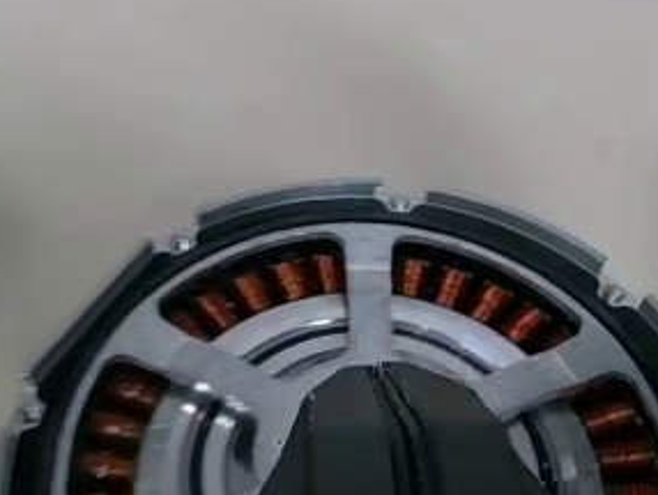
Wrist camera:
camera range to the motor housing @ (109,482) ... 11.4 cm
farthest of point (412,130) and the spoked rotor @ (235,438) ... point (412,130)
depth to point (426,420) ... 7.8 cm
